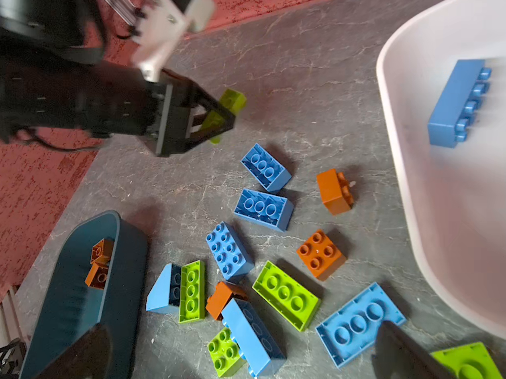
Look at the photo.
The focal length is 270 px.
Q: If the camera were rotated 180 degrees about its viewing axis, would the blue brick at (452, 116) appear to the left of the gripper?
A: yes
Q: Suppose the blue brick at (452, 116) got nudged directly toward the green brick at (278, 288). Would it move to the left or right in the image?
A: left
